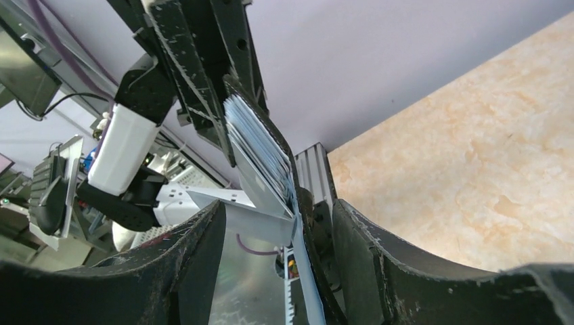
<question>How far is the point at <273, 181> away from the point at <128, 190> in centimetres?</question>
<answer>40.0</answer>
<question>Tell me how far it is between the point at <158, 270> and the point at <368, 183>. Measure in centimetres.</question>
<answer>56.8</answer>
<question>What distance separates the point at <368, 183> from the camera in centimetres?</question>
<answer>60.0</answer>
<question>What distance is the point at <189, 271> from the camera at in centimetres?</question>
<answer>8.9</answer>
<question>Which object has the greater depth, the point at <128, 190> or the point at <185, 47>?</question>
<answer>point at <128, 190></answer>
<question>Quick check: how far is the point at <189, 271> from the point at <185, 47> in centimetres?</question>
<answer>16.0</answer>
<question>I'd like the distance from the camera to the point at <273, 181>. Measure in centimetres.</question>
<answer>15.0</answer>
